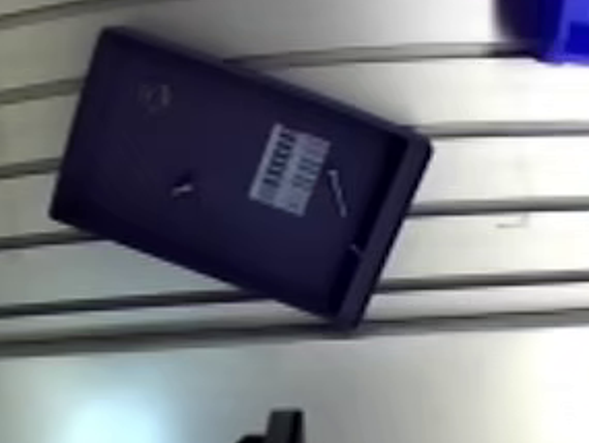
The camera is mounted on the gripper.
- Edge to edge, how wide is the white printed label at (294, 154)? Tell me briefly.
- Just about 3.6 cm.
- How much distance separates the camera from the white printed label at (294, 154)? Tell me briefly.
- Around 47.9 cm.
